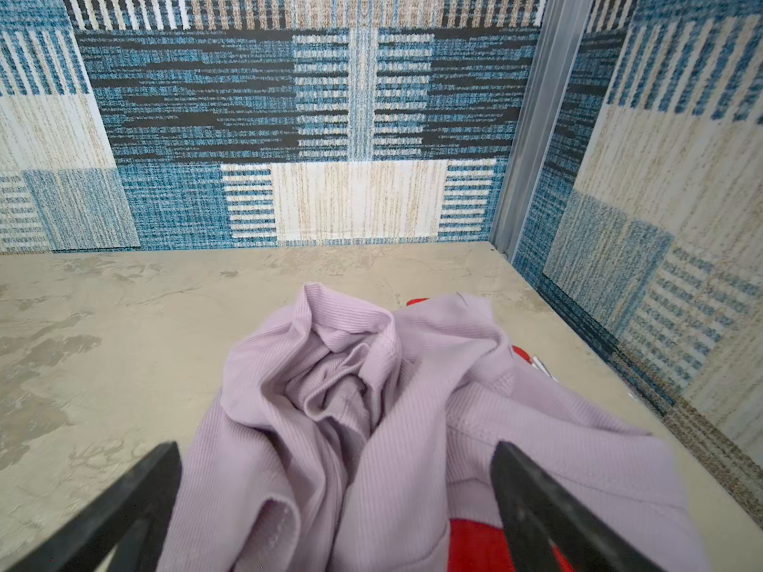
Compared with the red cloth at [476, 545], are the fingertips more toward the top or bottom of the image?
top
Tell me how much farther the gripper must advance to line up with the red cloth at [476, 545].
about 0.006 meters
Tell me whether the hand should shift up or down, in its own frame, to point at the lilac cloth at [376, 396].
down
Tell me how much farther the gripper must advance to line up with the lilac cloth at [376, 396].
about 0.050 meters
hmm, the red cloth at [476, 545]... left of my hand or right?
right
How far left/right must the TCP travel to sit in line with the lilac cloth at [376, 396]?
0.021 meters right
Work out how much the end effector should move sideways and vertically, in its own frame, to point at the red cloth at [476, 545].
0.056 meters right / 0.054 meters down
